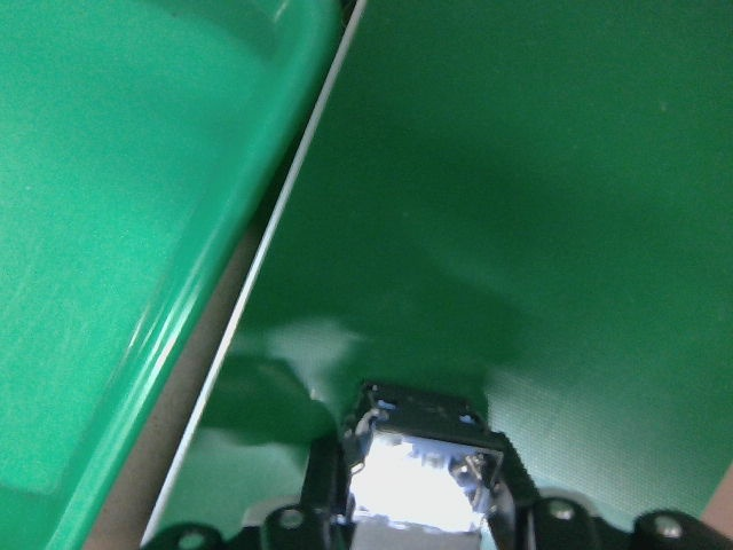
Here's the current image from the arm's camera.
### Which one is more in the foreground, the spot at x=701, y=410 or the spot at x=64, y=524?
the spot at x=701, y=410

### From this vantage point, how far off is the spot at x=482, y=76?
13.2 cm

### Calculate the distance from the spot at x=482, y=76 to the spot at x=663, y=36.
4.7 cm

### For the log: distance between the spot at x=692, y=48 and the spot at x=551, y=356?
8.7 cm

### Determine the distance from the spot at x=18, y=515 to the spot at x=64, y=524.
2.8 cm

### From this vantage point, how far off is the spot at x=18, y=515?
20.5 cm

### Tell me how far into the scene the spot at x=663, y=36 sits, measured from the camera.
13.3 cm

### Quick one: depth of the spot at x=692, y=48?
13.4 cm

